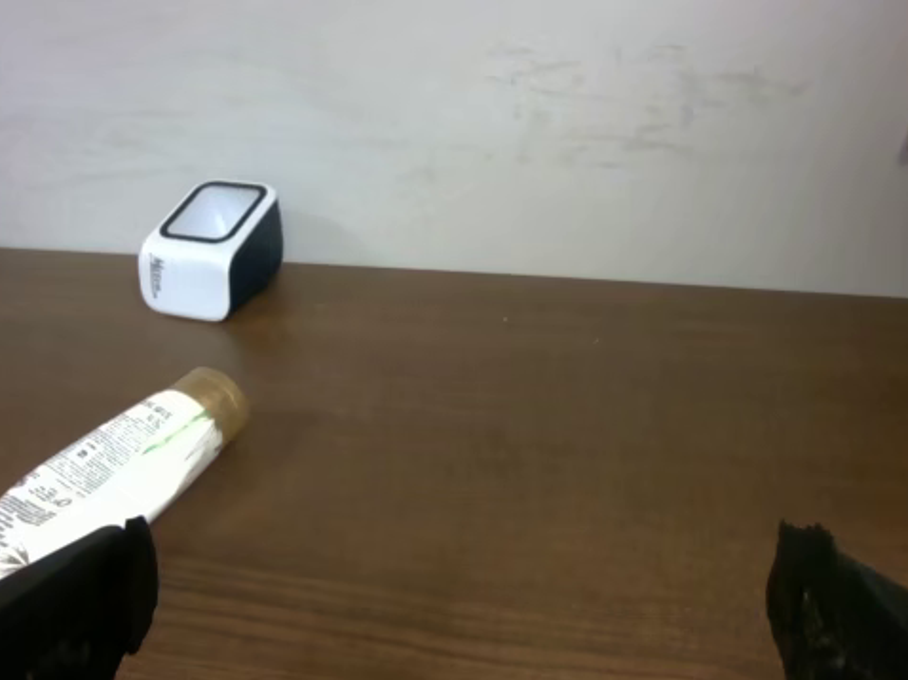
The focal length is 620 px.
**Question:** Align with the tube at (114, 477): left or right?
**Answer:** left

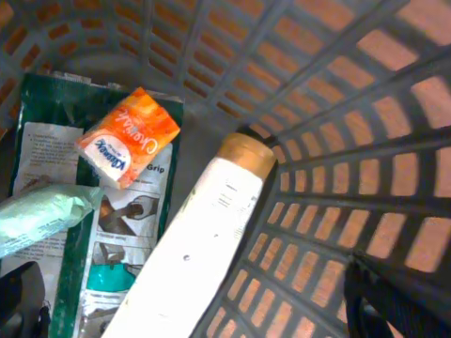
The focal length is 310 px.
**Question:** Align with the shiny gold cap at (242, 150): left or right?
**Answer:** right

